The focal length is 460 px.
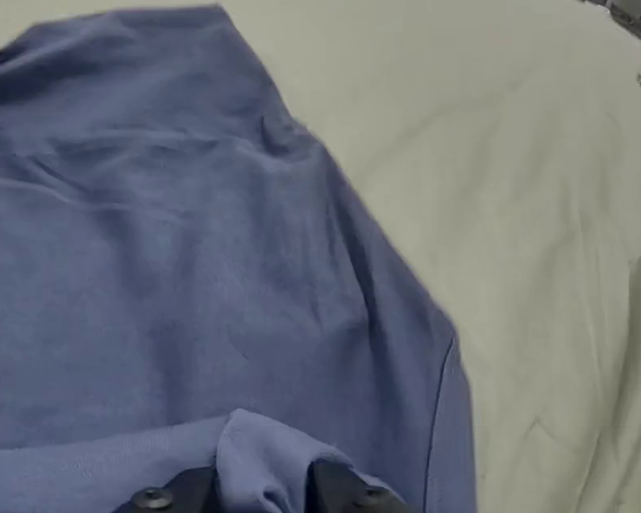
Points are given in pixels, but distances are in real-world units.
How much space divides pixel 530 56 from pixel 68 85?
0.42 meters

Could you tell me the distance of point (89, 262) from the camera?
16.7cm

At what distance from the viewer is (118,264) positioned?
0.550ft

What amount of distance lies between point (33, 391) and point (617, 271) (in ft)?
0.88

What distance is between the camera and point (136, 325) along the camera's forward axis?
0.496 ft

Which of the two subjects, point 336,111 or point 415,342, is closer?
point 415,342

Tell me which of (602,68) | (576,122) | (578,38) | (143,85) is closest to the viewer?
(143,85)

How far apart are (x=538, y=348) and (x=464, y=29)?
38.2 centimetres

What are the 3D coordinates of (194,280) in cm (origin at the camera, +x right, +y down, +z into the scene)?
(-4.6, 0.9, 16.4)

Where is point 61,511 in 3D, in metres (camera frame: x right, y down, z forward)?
(-0.059, 0.060, 0.084)

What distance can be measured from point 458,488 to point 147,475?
8.9cm

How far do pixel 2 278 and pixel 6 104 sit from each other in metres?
0.11

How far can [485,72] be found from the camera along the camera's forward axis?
0.35 meters

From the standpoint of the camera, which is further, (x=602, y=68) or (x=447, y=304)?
(x=602, y=68)

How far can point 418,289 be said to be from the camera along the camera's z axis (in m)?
0.16

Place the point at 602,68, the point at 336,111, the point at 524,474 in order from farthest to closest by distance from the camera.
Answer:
the point at 602,68 → the point at 336,111 → the point at 524,474

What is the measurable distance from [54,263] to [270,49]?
237 mm

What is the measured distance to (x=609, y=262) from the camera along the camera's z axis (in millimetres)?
213

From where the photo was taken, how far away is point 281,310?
0.16 meters

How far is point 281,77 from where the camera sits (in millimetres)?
292

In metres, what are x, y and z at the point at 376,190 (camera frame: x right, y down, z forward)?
(0.028, -0.032, 0.222)

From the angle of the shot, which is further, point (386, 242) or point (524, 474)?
point (386, 242)

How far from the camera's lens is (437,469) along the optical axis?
0.12m
